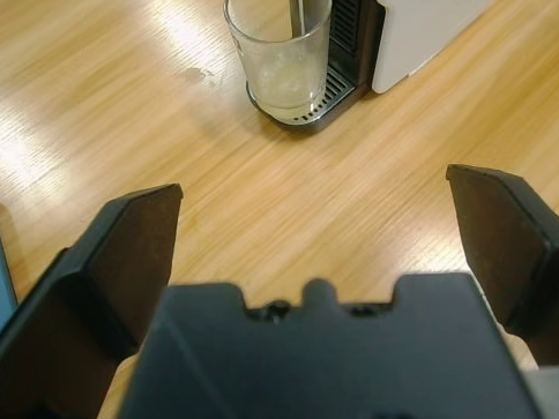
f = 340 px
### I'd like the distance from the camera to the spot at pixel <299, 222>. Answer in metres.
Its depth is about 0.29 metres.

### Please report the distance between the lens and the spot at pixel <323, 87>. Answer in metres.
Approximately 0.29 metres.

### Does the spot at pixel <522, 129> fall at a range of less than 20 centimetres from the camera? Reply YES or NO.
NO

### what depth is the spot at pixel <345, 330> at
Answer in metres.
Estimated at 0.05 metres.

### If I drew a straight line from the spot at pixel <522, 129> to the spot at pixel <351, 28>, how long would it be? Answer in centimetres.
Approximately 19 centimetres.

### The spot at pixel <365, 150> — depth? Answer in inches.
Approximately 12 inches.

